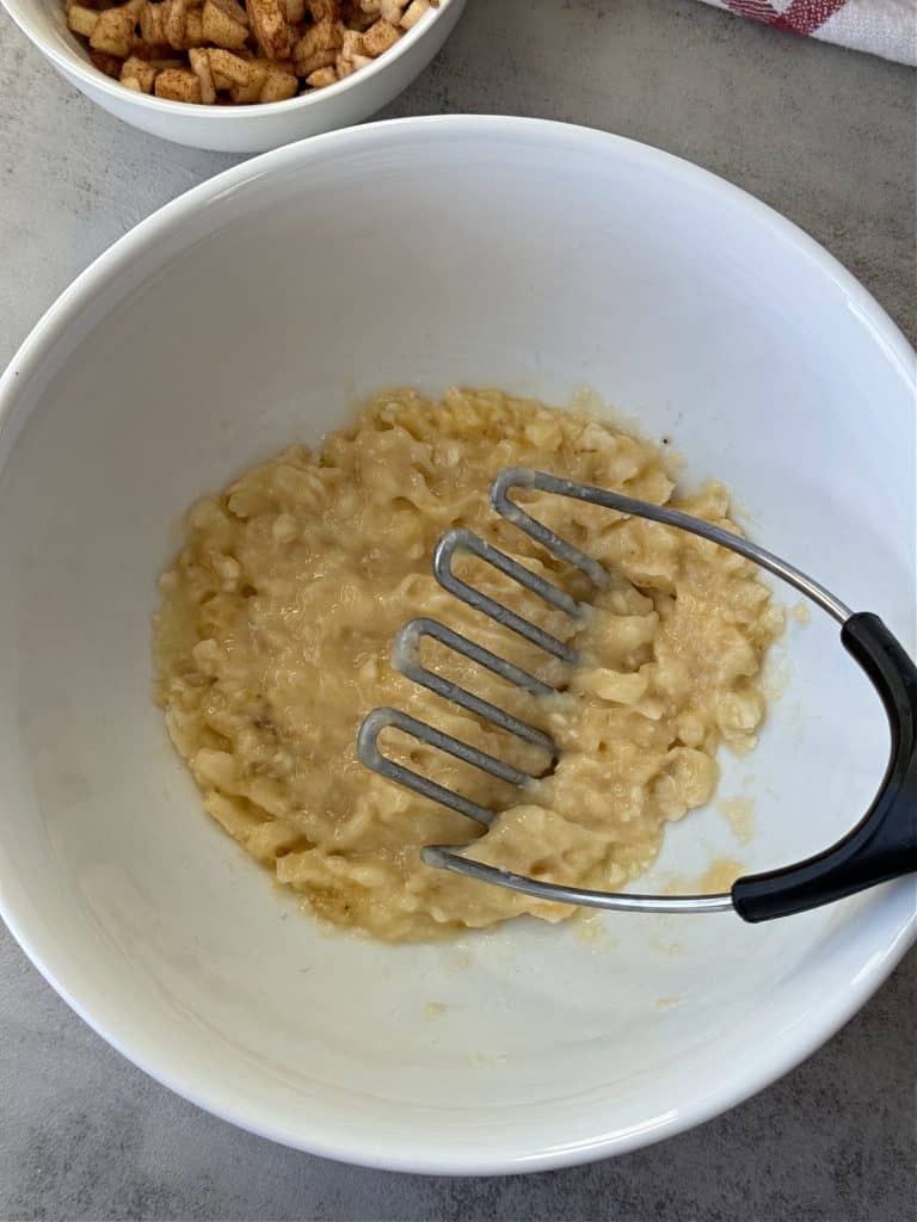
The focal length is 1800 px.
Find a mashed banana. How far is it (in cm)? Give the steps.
Location: (337, 624)
Opposite edges: (160, 668), (762, 654)
Size in the image = √((762 - 160)² + (668 - 654)²) = 602 px
Actual size ≈ 15.0 cm
Depth = focal length × actual size / size in the image = 1800 × 15.0 / 602 = 44.9 cm
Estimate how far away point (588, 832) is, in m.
0.43
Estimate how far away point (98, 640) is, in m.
0.44
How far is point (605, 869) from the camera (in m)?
0.44
